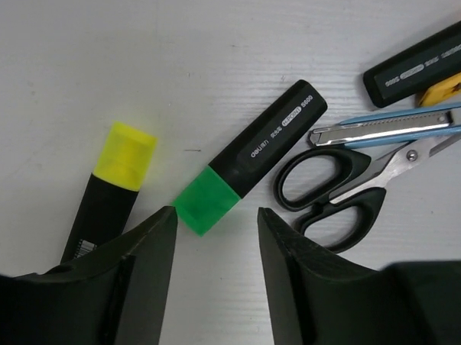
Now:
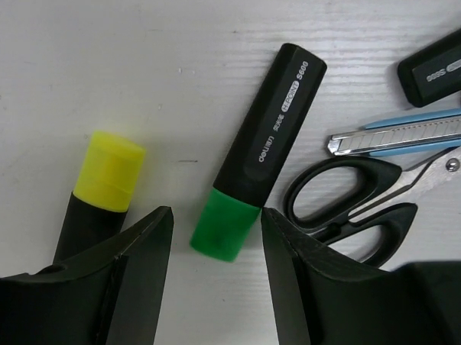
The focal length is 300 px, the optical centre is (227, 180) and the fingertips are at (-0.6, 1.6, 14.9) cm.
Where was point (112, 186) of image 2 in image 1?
[127, 167]
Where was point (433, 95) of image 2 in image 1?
[391, 98]
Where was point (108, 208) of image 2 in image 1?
[122, 186]
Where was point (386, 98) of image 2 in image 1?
[355, 100]
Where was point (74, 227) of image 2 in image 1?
[92, 202]
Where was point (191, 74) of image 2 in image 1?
[197, 78]
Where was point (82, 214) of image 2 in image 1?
[99, 191]
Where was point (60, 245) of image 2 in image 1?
[77, 219]
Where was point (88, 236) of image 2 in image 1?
[104, 209]
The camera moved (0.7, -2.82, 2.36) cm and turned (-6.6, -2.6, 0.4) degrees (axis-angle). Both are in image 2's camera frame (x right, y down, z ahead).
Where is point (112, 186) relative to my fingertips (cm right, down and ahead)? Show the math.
In image 1: (127, 167)
Lens distortion: small
Without the rotation = (127, 167) rotated by (6.6, 2.6, -0.4) degrees = (141, 133)
Shift in y = 133 - 186 = -53 px
Pixels from centre = 133 - 180 = -47 px
Depth = (focal length × move down - pixels from centre × move ahead) / shift = (300 × (-2.82) - (-47) × 2.36) / (-53) = (-846 - (-110.92)) / (-53) = -735.08 / (-53) = 13.9 cm
Right of the camera = (x - centre x) × depth / focal length = (112 - 227) × 13.9 / 300 = -5.3 cm
Down from the camera = (y - centre y) × depth / focal length = (186 - 180) × 13.9 / 300 = 0.3 cm
Offset = (right, down, depth) - fingertips = (-5.3, 0.3, 13.9) - (-0.6, 1.6, 14.9) = (-4.7, -1.3, -1.0) cm
Is that point where the fingertips would close? maybe
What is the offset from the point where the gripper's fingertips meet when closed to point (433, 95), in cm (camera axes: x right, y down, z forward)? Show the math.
In image 1: (391, 98)
Lens distortion: small
Without the rotation = (391, 98) rotated by (6.6, 2.6, -0.4) degrees = (416, 55)
Shift in y = 55 - 95 = -40 px
Pixels from centre = 55 - 180 = -125 px
Depth = (focal length × move down - pixels from centre × move ahead) / shift = (300 × (-2.82) - (-125) × 2.36) / (-40) = (-846 - (-295)) / (-40) = -551 / (-40) = 13.8 cm
Right of the camera ≈ 9.6 cm
Down from the camera ≈ -4.0 cm
Offset = (right, down, depth) - fingertips = (9.6, -4.0, 13.8) - (-0.6, 1.6, 14.9) = (10.2, -5.6, -1.1) cm
Is that point where the fingertips would close? no
